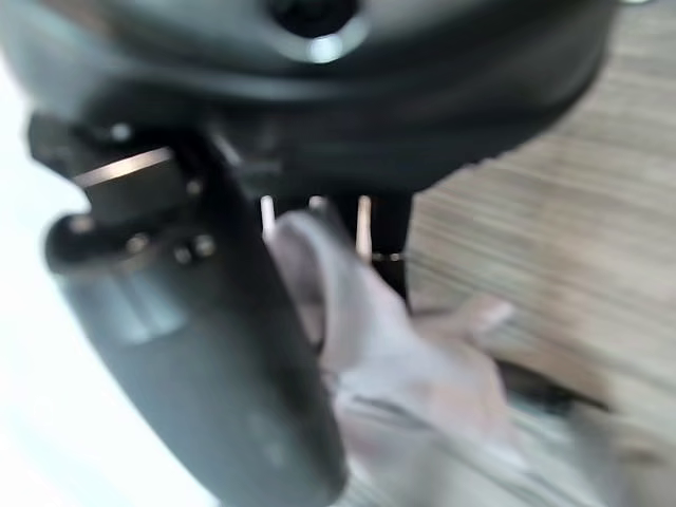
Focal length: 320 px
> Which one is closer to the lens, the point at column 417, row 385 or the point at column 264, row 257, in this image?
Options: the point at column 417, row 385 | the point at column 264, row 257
the point at column 264, row 257
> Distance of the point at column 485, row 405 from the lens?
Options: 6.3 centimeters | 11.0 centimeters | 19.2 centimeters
11.0 centimeters
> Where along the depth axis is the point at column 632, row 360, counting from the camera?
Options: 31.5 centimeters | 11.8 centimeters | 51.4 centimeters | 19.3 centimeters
51.4 centimeters
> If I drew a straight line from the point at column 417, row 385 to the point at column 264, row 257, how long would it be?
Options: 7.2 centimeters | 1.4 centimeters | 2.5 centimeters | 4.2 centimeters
7.2 centimeters
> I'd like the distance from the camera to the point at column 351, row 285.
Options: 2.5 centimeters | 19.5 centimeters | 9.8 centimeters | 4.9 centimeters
9.8 centimeters
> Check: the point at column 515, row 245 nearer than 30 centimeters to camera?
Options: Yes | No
No
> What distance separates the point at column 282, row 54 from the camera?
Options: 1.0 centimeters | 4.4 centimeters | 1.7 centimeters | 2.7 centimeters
4.4 centimeters
